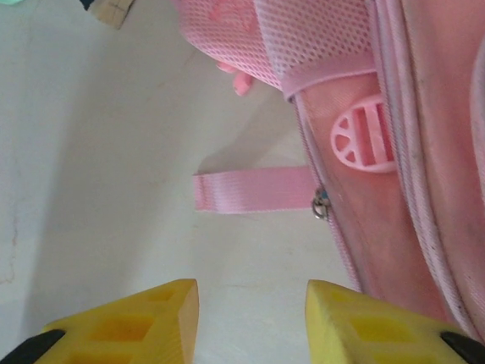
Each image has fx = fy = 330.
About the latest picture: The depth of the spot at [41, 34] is 32.0cm.
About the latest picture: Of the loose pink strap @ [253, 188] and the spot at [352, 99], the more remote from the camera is the loose pink strap @ [253, 188].
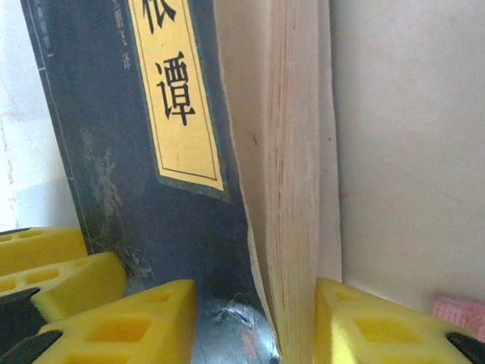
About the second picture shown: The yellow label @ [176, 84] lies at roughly 8.4cm from the camera.
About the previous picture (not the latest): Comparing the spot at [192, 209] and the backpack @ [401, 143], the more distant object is the spot at [192, 209].
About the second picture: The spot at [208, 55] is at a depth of 7.6cm.
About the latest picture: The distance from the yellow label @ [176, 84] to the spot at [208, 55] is 1.3cm.
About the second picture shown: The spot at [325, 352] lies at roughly 7.4cm from the camera.
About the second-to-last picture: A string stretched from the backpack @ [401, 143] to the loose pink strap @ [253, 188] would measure 10.0cm.
